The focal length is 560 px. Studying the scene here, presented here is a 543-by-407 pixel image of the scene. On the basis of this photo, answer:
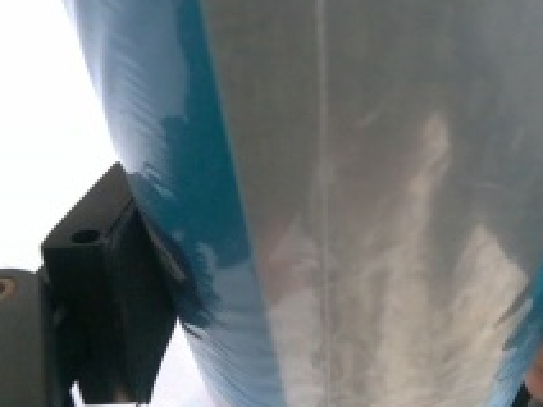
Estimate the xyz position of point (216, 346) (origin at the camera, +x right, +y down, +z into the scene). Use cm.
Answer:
(-0.8, 2.2, 8.4)

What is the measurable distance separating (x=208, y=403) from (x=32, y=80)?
0.554ft

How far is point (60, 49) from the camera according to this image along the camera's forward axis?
28.9 cm

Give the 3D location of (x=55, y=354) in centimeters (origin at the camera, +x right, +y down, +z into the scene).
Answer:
(-2.5, 1.8, 6.6)

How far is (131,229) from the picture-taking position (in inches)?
3.34

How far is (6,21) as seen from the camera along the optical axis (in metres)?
0.270

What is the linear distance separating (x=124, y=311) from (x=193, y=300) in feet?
0.033

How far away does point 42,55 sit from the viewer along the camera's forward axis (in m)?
0.277

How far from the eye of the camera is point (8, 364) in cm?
6.3

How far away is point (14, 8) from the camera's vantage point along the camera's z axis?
0.279m

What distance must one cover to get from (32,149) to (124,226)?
7.15 inches

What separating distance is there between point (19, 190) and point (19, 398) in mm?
187

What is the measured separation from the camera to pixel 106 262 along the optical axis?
0.256 ft

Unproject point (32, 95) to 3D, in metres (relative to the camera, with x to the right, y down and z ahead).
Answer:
(-0.105, -0.047, 0.259)

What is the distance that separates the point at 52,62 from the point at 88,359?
0.229 meters

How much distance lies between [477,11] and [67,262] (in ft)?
0.200

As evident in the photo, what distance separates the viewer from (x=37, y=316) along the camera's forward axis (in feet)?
0.233

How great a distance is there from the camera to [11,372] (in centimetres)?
6.2
